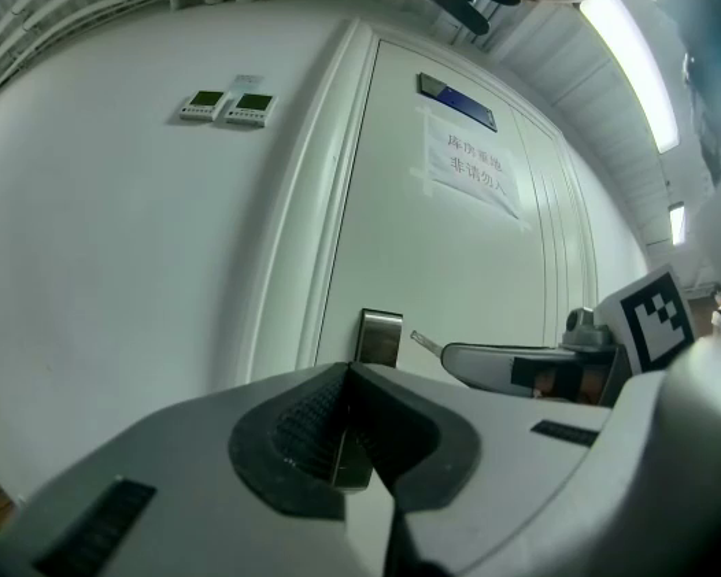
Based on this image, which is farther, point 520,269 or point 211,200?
point 520,269

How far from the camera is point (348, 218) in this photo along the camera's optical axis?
0.331 m

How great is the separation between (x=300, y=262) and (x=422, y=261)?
8.35 inches

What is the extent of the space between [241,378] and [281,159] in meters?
0.352

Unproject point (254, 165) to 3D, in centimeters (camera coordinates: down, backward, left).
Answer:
(-20.8, -28.6, 18.0)

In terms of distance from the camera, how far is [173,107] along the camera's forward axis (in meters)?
0.237

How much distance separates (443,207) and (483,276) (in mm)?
163

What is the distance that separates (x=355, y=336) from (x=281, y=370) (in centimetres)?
12.0

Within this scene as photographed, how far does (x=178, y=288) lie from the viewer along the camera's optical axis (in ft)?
0.801

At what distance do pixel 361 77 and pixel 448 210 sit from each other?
1.322ft

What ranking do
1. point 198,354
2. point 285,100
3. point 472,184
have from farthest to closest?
1. point 472,184
2. point 285,100
3. point 198,354

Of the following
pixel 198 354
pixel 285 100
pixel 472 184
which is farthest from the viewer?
pixel 472 184

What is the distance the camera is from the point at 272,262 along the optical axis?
0.268 m

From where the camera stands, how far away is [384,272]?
1.118ft

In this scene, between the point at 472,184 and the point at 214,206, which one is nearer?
the point at 214,206

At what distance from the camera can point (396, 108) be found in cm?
38.4

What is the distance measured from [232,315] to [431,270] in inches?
13.14

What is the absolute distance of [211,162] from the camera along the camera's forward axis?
26.5 cm

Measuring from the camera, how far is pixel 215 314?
25.9 centimetres

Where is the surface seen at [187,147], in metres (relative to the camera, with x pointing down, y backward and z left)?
(-0.255, -0.251, 0.318)

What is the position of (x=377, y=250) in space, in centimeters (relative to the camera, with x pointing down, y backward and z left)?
(-6.4, -34.1, -2.9)

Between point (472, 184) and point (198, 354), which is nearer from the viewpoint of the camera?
point (198, 354)

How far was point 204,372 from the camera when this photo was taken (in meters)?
0.247
